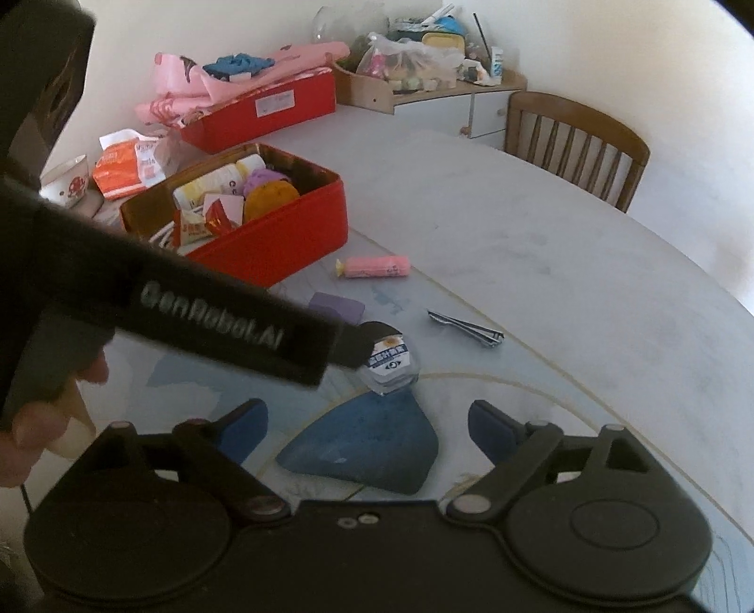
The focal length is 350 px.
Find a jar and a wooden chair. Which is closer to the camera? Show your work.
Jar: at (389, 368), depth ~ 21.0 cm
Wooden chair: at (575, 146), depth ~ 80.8 cm
Depths: 21.0 < 80.8
Closer: jar
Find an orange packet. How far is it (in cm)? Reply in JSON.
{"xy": [127, 170], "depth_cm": 41.1}
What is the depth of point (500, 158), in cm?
44.8
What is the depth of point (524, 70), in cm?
81.4
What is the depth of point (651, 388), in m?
0.20
